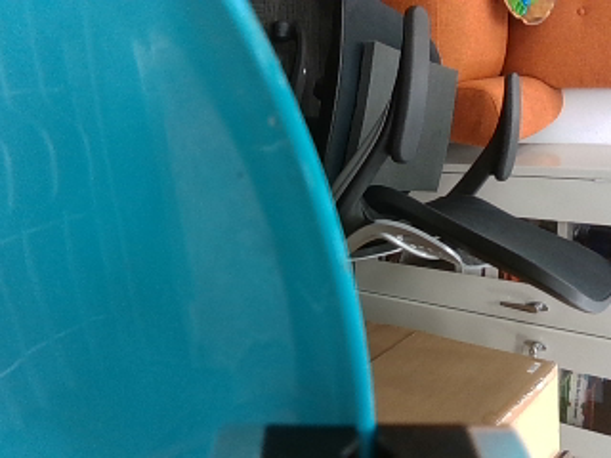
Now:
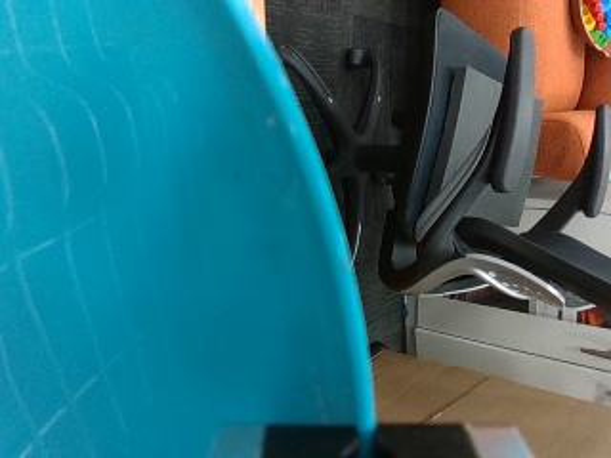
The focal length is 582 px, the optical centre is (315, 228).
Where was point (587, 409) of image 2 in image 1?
[497, 357]
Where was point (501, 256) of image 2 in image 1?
[408, 222]
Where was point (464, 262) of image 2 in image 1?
[374, 227]
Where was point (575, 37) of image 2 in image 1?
[496, 6]
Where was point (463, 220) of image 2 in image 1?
[369, 188]
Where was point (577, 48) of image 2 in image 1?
[498, 16]
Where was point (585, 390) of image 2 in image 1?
[505, 340]
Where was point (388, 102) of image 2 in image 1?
[318, 73]
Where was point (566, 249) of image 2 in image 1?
[474, 212]
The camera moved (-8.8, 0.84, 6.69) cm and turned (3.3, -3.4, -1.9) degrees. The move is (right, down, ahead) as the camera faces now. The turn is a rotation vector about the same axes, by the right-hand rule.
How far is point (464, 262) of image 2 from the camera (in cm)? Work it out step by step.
In image 1: (374, 227)
Lens distortion: small
Without the rotation = (374, 227) rotated by (-3.3, 3.4, 1.9) degrees = (409, 263)
Shift in x = 409 - 464 = -55 px
Pixels from centre = 409 - 315 = 94 px
Depth = (focal length · move right - pixels from centre · move ahead) / shift = (582 · (-8.8) - 94 · 6.69) / (-55) = (-5121.6 - 628.86) / (-55) = -5750.46 / (-55) = 104.6 cm
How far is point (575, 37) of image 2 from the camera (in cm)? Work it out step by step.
In image 1: (496, 6)
Lens distortion: small
Without the rotation = (496, 6) rotated by (-3.3, 3.4, 1.9) degrees = (537, 46)
Shift in x = 537 - 575 = -38 px
Pixels from centre = 537 - 315 = 222 px
Depth = (focal length · move right - pixels from centre · move ahead) / shift = (582 · (-8.8) - 222 · 6.69) / (-38) = (-5121.6 - 1485.18) / (-38) = -6606.78 / (-38) = 173.9 cm
